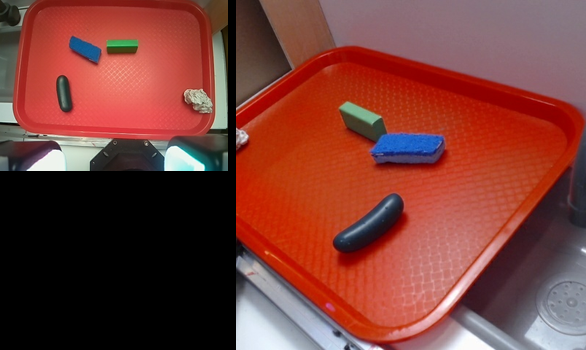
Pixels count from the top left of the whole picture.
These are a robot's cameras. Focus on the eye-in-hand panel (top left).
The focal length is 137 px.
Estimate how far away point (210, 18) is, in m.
0.276
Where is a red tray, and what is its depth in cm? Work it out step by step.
Position in the image: (116, 130)
Opposite edges: (16, 69), (213, 69)
Size in the image = 213 − 16 = 197 px
Physical size ≈ 42.2 cm
Distance from the camera = focal length × physical size / size in the image = 137 × 42.2 / 197 = 29.3 cm
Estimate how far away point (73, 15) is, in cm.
30.2
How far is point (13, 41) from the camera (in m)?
0.312
